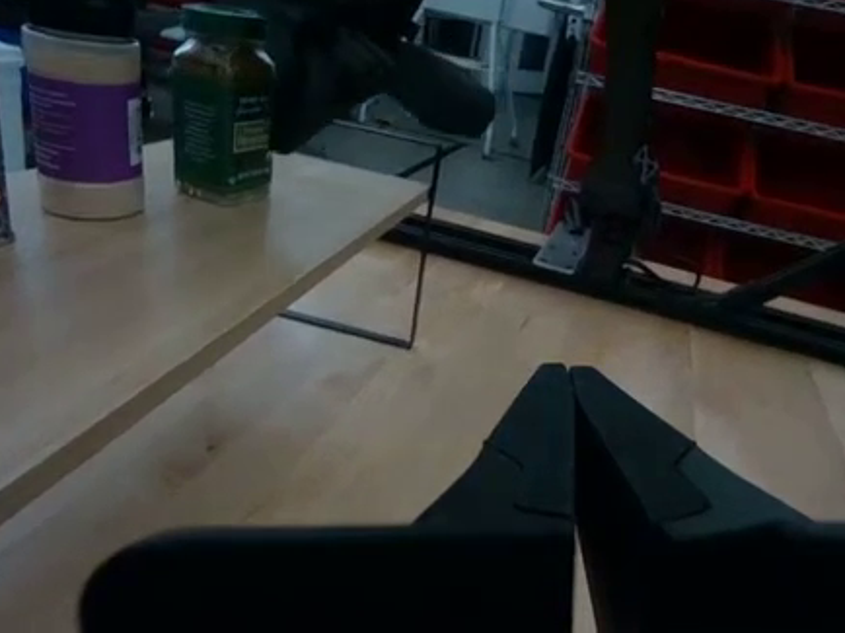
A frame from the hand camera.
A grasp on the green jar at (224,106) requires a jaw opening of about 0.055 meters.
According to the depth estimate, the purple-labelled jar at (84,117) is 0.303 meters from the camera.
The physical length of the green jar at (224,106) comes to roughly 0.110 meters.
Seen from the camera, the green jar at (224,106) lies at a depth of 0.354 meters.
